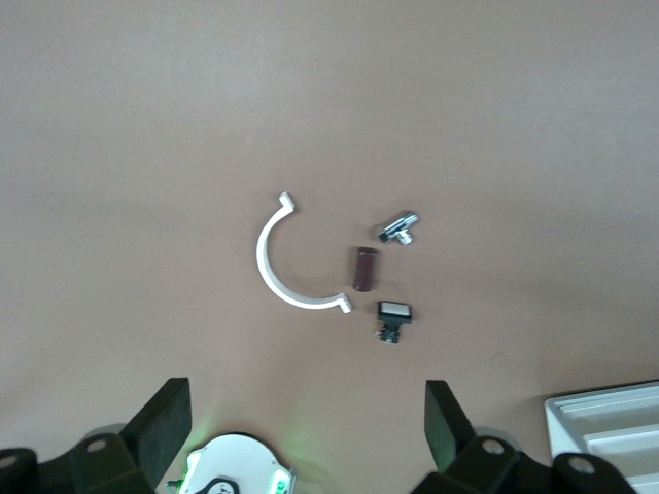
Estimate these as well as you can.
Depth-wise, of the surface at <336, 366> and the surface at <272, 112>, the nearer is the surface at <272, 112>.
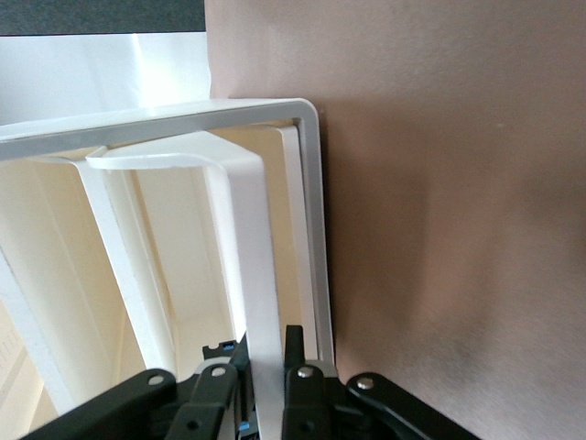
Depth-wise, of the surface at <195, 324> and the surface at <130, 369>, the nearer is the surface at <130, 369>.
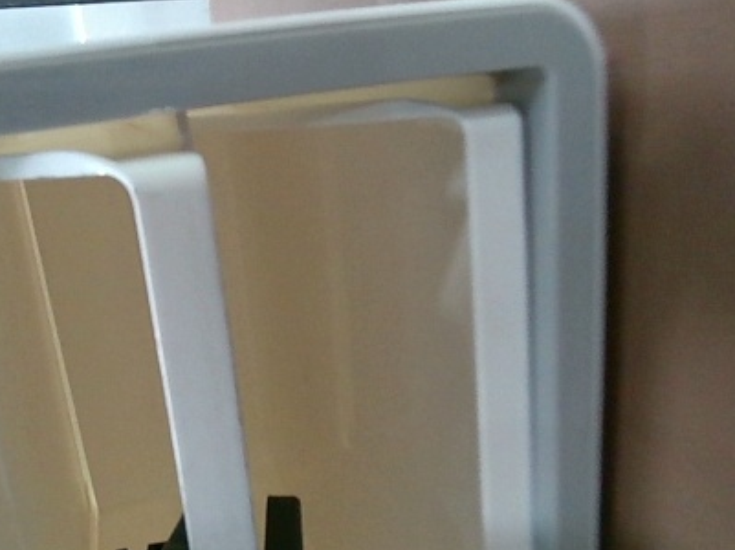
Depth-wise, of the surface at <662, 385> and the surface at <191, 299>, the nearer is the surface at <191, 299>.
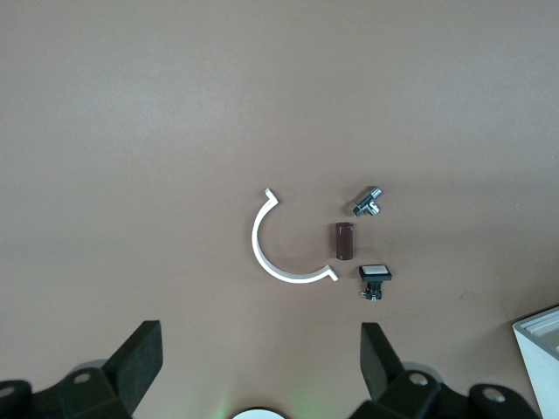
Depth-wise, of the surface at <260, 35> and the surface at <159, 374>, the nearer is the surface at <260, 35>.
